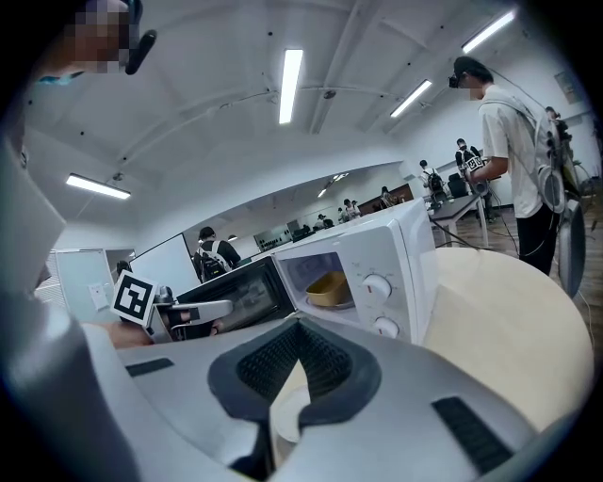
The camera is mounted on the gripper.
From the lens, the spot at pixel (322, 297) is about 0.38 m away.
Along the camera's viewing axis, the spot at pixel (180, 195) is 2.53 m out.
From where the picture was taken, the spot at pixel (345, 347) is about 0.06 m away.
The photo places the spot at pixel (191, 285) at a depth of 1.71 m.
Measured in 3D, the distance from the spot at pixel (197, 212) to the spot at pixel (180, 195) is 0.63 m.
